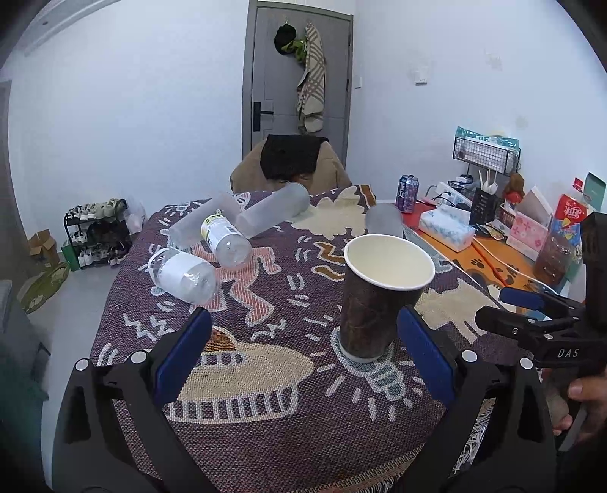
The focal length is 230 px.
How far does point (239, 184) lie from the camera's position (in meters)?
1.159

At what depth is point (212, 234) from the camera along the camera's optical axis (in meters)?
0.400

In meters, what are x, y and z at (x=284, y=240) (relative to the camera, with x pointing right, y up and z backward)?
(-0.040, 0.006, -0.501)

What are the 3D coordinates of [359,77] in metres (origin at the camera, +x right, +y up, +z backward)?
(0.455, 1.358, -1.522)

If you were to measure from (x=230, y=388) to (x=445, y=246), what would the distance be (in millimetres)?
566

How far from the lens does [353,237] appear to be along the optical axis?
52.9 cm

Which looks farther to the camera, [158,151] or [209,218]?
[158,151]

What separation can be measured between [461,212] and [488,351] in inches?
14.34

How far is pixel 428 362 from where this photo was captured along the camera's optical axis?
74 millimetres

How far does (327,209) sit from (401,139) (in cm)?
101.1

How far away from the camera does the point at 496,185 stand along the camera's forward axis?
0.559 m

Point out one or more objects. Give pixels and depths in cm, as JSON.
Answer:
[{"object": "paper cup", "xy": [383, 299], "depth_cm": 18.1}, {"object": "patterned cloth", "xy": [265, 417], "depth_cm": 18.6}]

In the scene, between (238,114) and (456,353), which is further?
(238,114)

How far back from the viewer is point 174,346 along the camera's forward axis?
7.4cm

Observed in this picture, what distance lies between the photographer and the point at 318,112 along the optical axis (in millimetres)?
1567

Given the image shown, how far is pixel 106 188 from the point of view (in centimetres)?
140.3

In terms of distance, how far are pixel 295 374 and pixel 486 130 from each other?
115.5cm

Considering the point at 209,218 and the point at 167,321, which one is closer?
the point at 167,321
